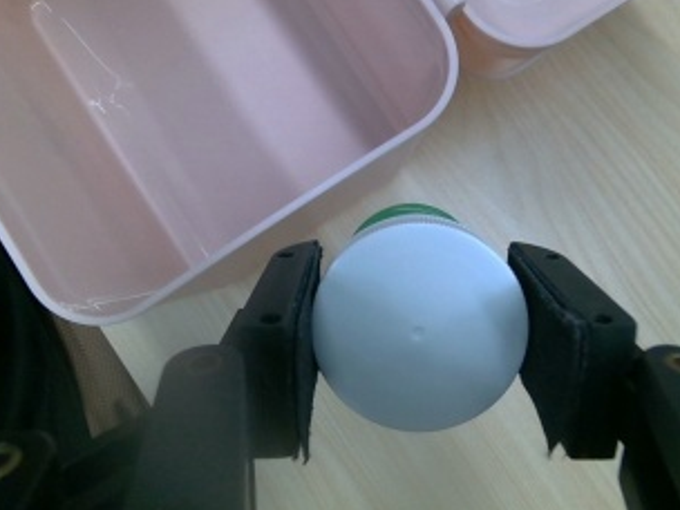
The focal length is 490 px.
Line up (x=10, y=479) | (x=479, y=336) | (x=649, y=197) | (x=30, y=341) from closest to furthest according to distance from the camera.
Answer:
(x=10, y=479) → (x=479, y=336) → (x=649, y=197) → (x=30, y=341)

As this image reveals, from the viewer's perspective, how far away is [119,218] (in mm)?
250

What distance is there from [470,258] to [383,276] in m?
0.02

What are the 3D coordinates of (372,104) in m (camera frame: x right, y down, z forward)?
(0.019, -0.087, 0.277)

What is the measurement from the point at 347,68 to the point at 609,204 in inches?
6.67

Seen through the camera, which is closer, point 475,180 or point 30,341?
point 475,180

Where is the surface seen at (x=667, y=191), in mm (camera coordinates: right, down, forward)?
(188, -37, 266)

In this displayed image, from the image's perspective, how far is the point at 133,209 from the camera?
0.900 feet

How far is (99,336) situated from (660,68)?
1.275 feet

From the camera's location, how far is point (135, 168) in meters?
0.29

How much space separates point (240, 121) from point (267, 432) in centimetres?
23.7

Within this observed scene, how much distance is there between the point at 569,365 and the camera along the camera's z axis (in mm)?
72

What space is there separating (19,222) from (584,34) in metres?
0.29

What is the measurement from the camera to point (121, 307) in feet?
0.54

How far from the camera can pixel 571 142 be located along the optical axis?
0.27 m

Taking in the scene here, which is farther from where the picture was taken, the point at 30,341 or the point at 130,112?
the point at 30,341

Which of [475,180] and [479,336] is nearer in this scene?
[479,336]

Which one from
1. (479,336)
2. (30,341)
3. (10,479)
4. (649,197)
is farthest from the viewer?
(30,341)

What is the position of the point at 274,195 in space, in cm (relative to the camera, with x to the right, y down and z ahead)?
(-3.8, -3.4, 28.3)

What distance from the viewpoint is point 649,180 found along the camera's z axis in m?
0.27

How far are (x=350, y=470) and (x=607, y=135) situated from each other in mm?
244

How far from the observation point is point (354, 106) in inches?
10.96

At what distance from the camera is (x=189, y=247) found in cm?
28.7
